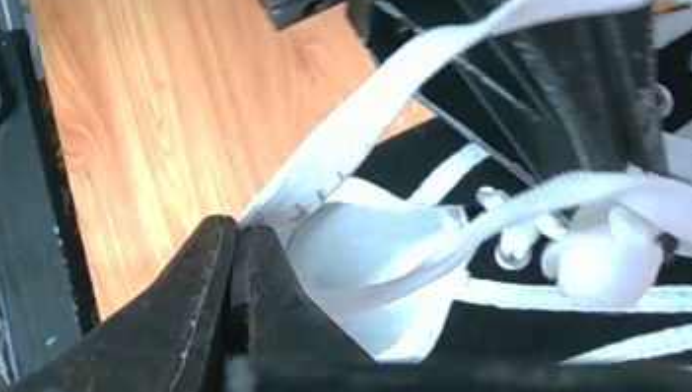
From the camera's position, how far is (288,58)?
0.352m

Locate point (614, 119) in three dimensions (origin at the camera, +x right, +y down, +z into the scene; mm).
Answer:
(52, -15, 169)

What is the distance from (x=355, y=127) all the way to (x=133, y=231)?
29.9 centimetres

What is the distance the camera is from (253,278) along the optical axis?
0.370ft

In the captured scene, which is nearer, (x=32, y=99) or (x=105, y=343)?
(x=105, y=343)

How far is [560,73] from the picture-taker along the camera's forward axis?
0.526 feet

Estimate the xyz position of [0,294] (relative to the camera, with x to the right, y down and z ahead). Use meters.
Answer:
(-0.201, 0.057, 0.482)

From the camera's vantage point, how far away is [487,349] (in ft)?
0.717

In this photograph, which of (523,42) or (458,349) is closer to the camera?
(523,42)

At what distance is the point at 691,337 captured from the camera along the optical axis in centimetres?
20.5

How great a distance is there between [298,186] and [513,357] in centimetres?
10.2

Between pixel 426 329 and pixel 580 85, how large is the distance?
8.0 cm

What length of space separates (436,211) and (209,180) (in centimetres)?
17.9

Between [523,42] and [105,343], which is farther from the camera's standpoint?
[523,42]

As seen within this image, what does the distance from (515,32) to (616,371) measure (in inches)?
5.06

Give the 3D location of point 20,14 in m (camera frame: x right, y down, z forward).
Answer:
(-0.202, -0.113, 0.503)

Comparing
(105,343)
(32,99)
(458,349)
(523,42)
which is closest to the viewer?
(105,343)

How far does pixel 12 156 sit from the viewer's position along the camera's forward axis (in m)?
0.485

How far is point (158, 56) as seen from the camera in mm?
406

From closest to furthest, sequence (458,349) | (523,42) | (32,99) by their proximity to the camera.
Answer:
(523,42) < (458,349) < (32,99)

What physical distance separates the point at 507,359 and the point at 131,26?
28.4 centimetres

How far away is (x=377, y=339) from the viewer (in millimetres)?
223

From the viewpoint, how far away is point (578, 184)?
17.4cm
